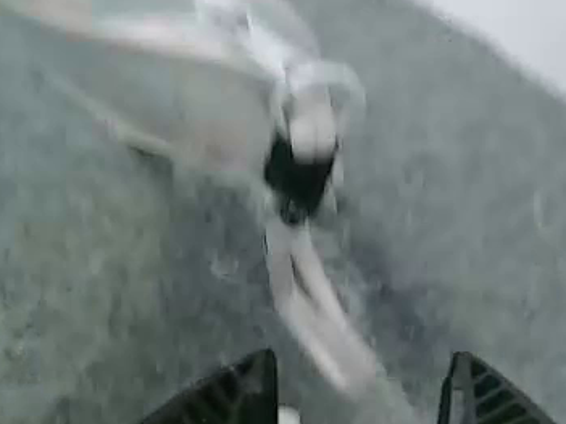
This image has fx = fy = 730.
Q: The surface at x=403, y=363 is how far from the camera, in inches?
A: Depth: 11.9 in.
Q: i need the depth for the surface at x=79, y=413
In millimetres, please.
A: Approximately 272 mm.
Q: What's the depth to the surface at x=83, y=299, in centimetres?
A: It's about 30.6 cm away.
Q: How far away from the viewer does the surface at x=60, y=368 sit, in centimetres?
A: Its depth is about 28.3 cm.
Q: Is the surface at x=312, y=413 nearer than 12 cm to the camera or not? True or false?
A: false
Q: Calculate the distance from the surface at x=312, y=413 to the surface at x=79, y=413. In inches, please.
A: Somewhere around 3.4 in.
